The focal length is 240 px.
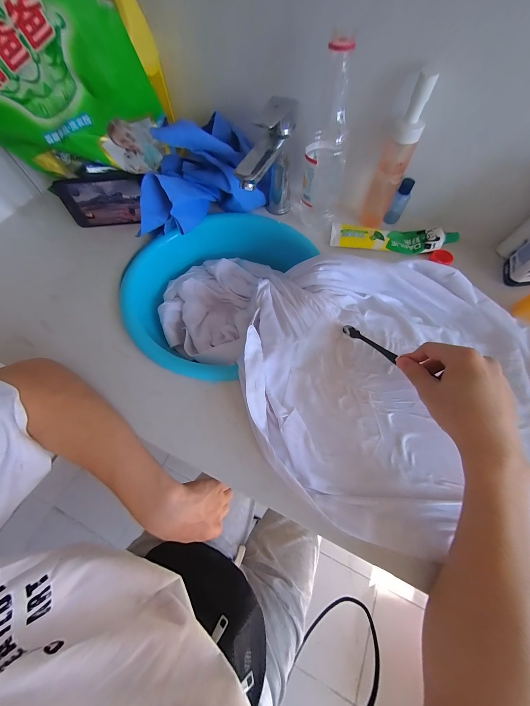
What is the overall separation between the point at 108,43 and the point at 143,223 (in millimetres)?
211

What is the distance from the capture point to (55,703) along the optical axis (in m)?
0.178

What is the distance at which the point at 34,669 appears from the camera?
16.5 cm

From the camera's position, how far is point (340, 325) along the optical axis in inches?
14.07

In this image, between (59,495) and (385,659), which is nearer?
(385,659)

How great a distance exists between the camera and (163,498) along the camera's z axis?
0.265 meters

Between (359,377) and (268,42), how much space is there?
0.565 m

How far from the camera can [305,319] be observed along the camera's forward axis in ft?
1.149

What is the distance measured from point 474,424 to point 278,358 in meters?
0.211

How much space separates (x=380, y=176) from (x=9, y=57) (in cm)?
53.7

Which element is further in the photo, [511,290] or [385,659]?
[385,659]

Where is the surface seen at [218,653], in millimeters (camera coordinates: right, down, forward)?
(-56, 356, 282)

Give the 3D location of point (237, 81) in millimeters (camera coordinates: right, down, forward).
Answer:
(-56, -561, 492)

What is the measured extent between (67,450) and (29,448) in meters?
0.032

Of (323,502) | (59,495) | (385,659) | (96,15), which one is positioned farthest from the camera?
(59,495)

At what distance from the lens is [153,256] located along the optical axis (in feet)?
1.460

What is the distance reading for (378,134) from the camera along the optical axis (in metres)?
0.370

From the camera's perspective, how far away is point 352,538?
25.3 centimetres

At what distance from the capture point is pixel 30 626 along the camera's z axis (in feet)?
0.636

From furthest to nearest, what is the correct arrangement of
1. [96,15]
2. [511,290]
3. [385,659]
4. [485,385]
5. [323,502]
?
[385,659] > [511,290] > [96,15] > [323,502] > [485,385]

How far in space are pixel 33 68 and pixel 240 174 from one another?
303mm

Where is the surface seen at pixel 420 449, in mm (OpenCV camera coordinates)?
(189, 117, 289)

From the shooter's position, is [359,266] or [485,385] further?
[359,266]
